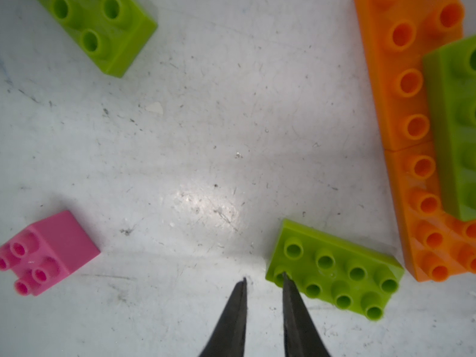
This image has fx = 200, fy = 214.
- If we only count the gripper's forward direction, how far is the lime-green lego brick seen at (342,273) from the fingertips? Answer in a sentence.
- Counting only the direction the gripper points, the lime-green lego brick seen at (342,273) is ahead of the jaw tips by 0.9 cm.
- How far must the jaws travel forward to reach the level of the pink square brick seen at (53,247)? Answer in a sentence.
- Along the tool axis, the pink square brick seen at (53,247) sits beyond the tool tip by 1.6 cm.
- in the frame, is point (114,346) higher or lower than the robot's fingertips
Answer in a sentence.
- In the frame, point (114,346) appears lower than the robot's fingertips.
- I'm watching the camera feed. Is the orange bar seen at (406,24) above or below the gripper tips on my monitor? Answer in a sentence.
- The orange bar seen at (406,24) appears above the gripper tips in the image.
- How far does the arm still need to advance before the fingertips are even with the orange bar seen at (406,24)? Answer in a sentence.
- Projected onto the approach axis, the distance from the fingertips to the orange bar seen at (406,24) comes to 2.9 cm.
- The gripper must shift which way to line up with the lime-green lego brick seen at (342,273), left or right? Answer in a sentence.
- The lime-green lego brick seen at (342,273) lies to the gripper's right.
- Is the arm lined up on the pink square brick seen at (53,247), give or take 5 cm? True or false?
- false
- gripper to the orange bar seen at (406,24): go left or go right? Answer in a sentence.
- To reach the orange bar seen at (406,24), the hand has to go right.
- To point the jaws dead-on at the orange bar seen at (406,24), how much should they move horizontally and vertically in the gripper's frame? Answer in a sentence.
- To line the gripper up with the orange bar seen at (406,24) in its own frame, it should move 5.1 cm right and 10.1 cm up.
